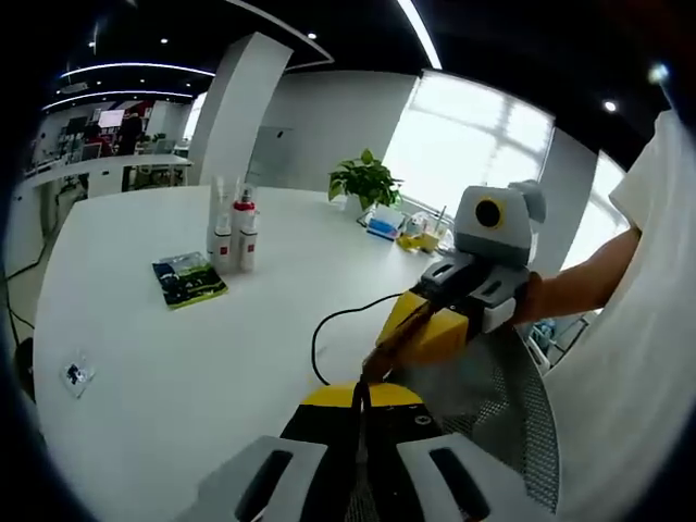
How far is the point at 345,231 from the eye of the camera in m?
0.906

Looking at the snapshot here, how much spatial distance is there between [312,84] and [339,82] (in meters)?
0.464

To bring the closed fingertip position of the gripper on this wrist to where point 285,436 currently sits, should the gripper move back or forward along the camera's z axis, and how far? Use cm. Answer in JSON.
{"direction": "back", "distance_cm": 6.3}

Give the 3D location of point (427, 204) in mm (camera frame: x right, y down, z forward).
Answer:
(768, -775, 2384)

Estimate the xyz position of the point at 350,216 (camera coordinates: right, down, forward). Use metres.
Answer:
(-0.041, -0.308, 1.193)

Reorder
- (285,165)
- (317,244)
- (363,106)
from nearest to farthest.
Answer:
(317,244)
(363,106)
(285,165)

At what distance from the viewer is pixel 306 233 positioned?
0.720m

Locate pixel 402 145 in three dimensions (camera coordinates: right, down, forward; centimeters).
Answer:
(51.3, -150.1, 232.1)

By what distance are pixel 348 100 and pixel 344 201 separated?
1.886 metres

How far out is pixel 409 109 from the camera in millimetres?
2156

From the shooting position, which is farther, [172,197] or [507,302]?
[172,197]

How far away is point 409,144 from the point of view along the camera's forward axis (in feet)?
7.489

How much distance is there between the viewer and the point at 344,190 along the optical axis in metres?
1.190

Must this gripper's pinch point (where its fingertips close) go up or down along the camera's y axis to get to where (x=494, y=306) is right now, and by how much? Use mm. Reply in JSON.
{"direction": "up", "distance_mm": 31}

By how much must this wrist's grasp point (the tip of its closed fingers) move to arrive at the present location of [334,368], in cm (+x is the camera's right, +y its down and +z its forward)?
(-3.0, 7.4, 16.4)

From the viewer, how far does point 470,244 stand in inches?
6.98

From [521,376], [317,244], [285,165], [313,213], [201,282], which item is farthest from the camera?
[285,165]

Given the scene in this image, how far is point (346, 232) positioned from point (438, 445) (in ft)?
2.880

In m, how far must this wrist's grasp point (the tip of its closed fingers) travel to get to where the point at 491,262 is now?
0.139

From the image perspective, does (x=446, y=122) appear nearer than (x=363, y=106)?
Yes

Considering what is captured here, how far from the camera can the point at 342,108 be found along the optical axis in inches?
94.58

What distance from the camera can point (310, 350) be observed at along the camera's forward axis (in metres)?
0.302

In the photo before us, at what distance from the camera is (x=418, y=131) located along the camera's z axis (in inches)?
86.46

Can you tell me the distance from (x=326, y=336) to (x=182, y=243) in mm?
394

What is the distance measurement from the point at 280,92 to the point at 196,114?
9.079 feet

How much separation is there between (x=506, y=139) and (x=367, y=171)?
1.961 m

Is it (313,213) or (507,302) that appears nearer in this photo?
(507,302)
